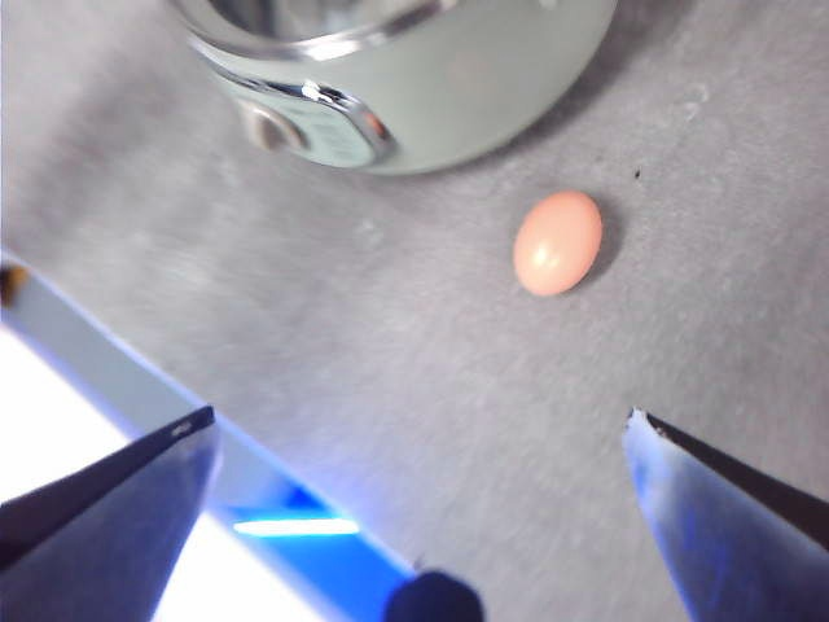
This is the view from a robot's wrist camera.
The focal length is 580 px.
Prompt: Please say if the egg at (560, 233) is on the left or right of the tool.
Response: right

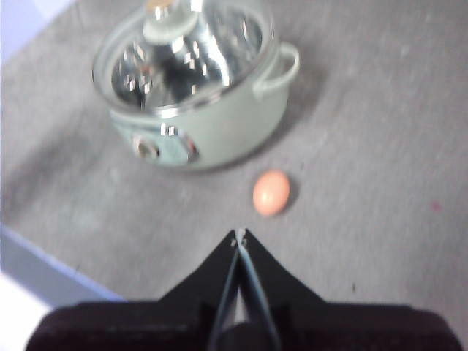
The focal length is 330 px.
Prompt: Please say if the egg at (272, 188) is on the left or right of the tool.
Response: right

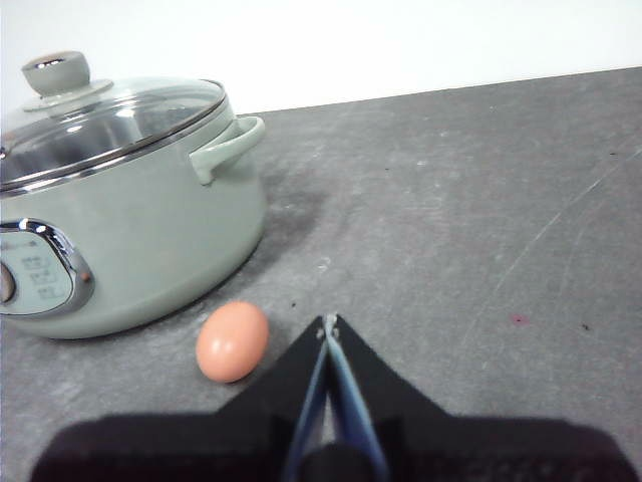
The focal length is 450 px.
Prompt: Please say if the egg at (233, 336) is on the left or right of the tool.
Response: left

